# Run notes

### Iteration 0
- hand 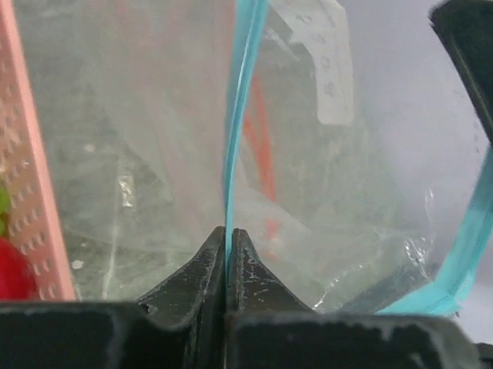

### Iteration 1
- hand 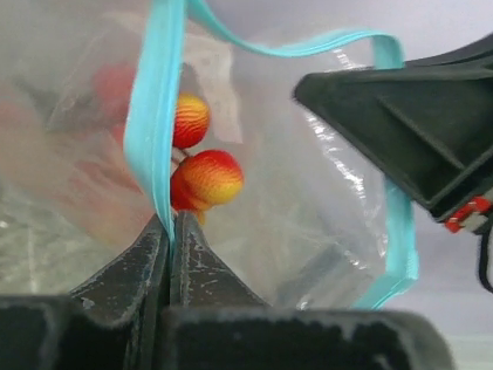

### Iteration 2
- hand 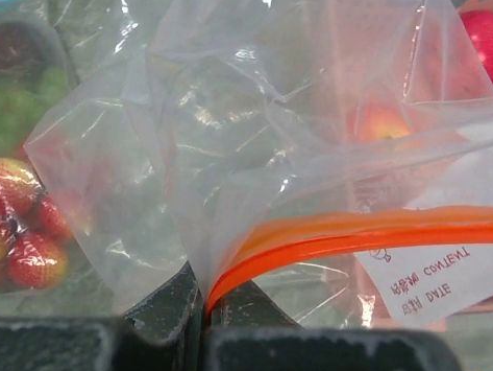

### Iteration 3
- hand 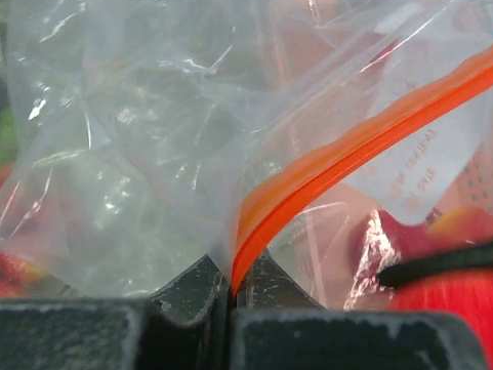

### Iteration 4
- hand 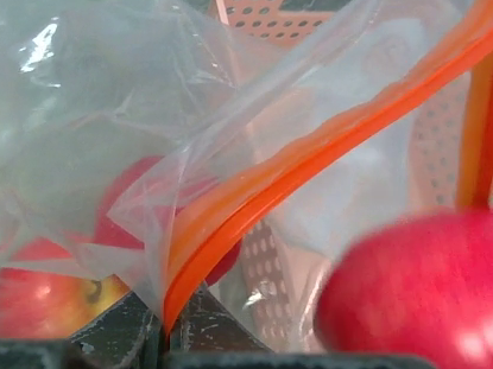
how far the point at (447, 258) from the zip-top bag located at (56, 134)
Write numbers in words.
twenty-eight centimetres
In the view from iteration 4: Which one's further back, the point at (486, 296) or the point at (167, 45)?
the point at (167, 45)
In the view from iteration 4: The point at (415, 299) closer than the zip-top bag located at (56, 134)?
yes
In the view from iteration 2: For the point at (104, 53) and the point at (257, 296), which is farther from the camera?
the point at (104, 53)
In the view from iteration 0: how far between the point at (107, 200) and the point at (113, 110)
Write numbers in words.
eight centimetres
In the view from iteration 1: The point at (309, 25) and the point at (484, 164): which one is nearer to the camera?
the point at (484, 164)
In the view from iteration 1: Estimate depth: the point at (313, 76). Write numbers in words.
twenty-one centimetres
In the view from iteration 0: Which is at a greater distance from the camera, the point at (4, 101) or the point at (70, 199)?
the point at (70, 199)
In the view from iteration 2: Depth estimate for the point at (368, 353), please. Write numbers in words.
three centimetres
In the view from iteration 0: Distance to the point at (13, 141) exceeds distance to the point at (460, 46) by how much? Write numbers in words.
seven centimetres
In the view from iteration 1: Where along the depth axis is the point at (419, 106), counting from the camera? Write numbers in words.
twenty centimetres
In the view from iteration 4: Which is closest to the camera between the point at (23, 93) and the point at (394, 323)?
the point at (394, 323)
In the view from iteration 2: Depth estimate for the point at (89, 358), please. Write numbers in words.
three centimetres
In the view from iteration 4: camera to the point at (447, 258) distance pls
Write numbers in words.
eleven centimetres
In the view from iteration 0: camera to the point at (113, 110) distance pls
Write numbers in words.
thirty-five centimetres
